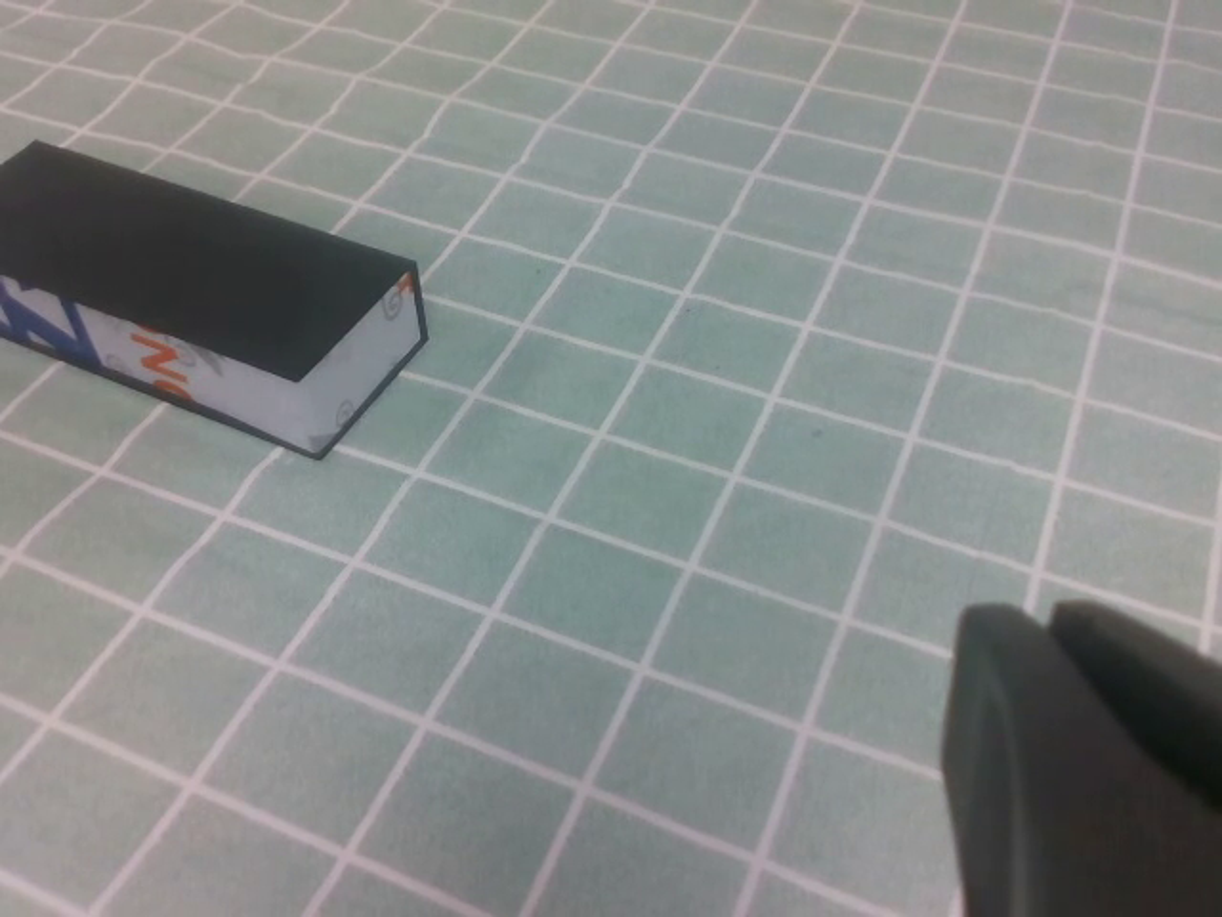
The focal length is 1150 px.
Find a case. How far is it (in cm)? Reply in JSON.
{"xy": [191, 268], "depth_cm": 40.8}
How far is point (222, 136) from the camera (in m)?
0.55
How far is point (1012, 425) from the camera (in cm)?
41.7
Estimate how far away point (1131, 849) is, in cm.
6.7
